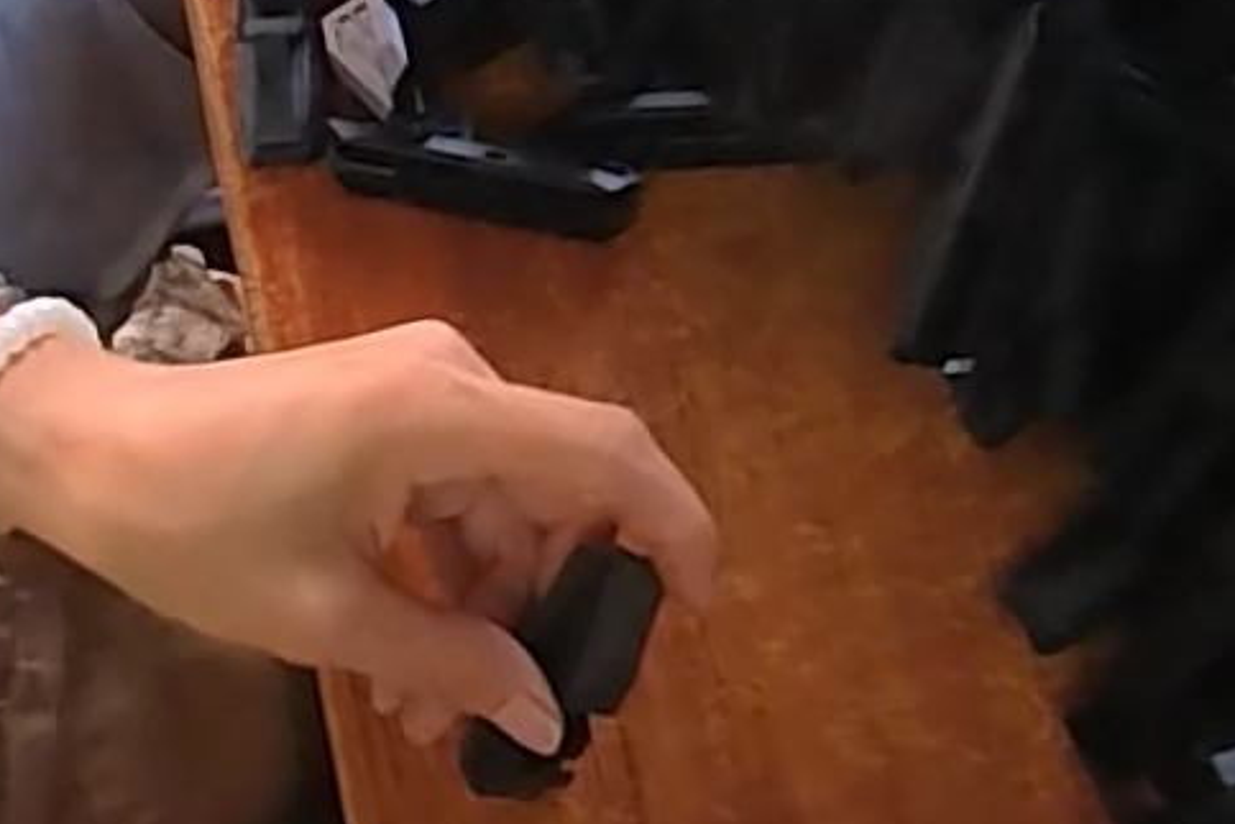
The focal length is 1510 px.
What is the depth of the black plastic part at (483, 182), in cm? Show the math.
Edge pixels: (329, 145), (637, 210)
True span ≈ 7.3 cm
Apparent span = √((637 − 329)² + (210 − 145)²) = 315 px
Distance from the camera = focal length × true span ÷ apparent span = 1510 × 7.3 ÷ 315 = 35.0 cm
